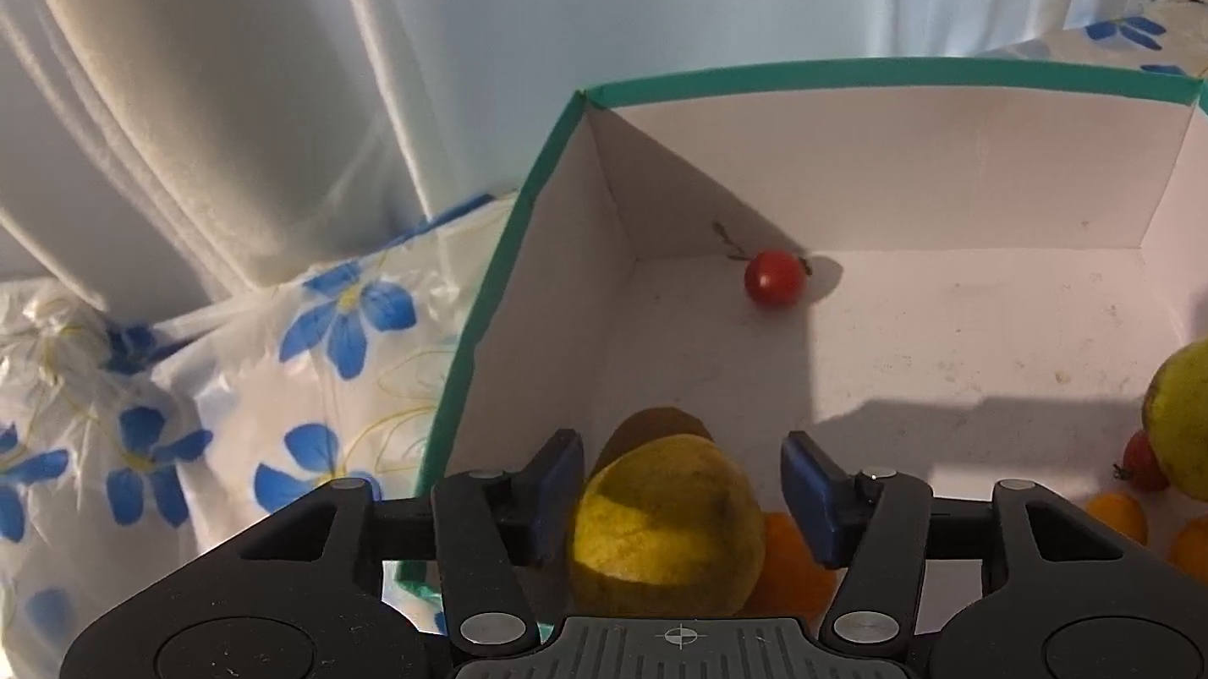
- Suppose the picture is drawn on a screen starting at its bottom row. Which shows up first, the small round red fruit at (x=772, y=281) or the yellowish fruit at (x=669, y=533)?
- the yellowish fruit
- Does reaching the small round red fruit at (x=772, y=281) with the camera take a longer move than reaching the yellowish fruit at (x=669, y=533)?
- yes
